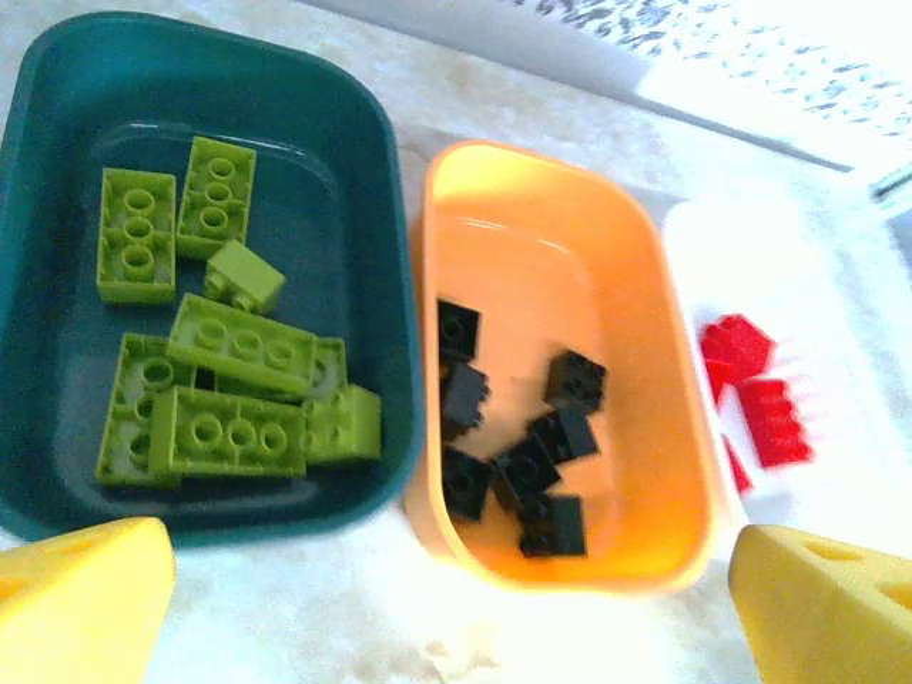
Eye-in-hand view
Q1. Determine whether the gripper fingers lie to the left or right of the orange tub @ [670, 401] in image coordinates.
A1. Left

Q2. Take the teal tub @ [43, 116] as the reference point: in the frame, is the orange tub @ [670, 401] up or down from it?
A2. Down

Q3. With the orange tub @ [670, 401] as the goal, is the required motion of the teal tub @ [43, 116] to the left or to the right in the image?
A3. Right

